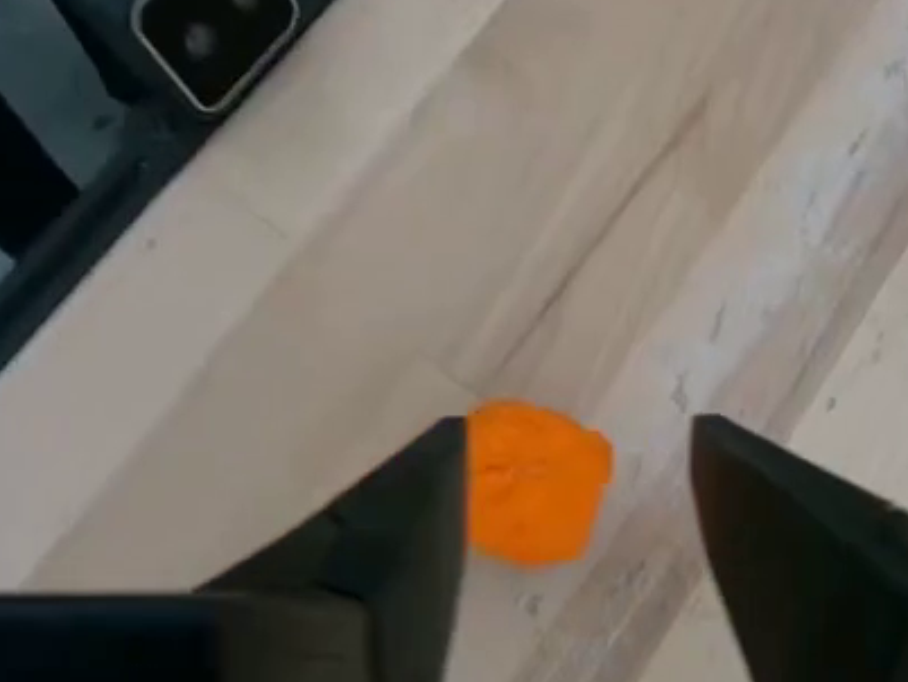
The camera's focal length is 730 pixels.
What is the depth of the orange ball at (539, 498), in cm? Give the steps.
Real size: about 3.6 cm
Endpoints: (539, 407), (539, 565)
Apparent size = 565 - 407 = 158 px
Distance = focal length * real size / apparent size = 730 * 3.6 / 158 = 16.6 cm
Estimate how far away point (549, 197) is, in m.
0.212
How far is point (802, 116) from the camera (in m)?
0.216
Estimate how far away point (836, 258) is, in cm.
20.5
